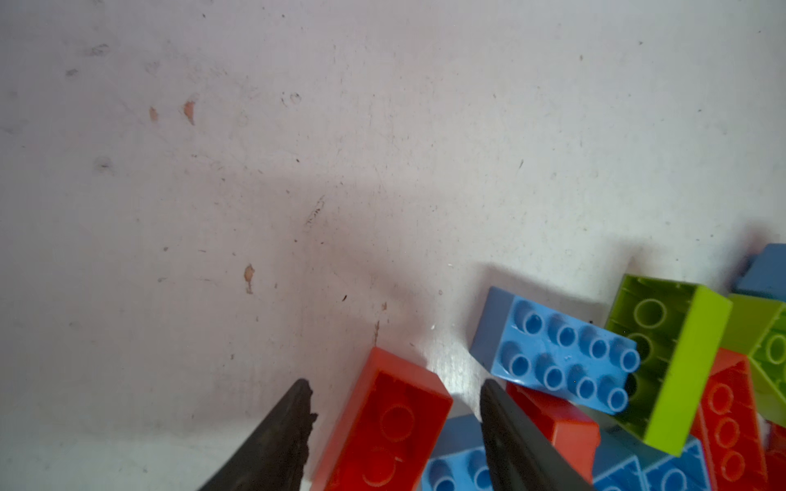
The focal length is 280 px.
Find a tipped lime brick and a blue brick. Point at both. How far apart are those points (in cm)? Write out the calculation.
Tipped lime brick: pixel (671, 361), depth ≈ 11.1 cm
Blue brick: pixel (553, 353), depth ≈ 11.5 cm
Difference across the image ≈ 4.6 cm
Depth difference = 11.5 − 11.1 = 0.4 cm
Total distance = √(difference across the image² + depth difference²) = √(4.6² + 0.4²) = 4.6 cm
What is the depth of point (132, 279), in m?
0.104
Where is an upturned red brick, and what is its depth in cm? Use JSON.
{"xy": [387, 424], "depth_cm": 10.1}
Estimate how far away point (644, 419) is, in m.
0.112
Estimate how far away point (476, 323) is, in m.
0.129
